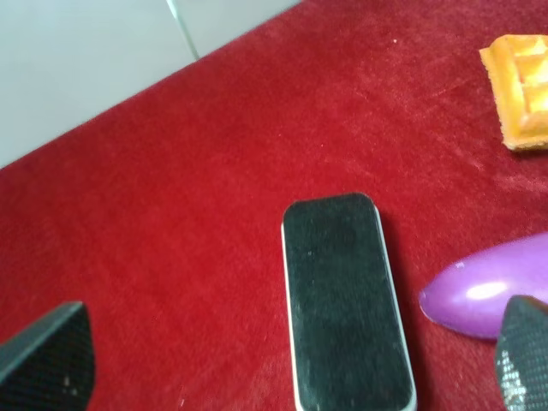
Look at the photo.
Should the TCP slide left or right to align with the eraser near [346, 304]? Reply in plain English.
To center on the eraser near [346, 304], the arm must translate right.
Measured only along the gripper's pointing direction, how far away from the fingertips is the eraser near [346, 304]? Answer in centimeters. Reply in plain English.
The along-axis distance from the fingertips to the eraser near [346, 304] works out to 15.2cm.
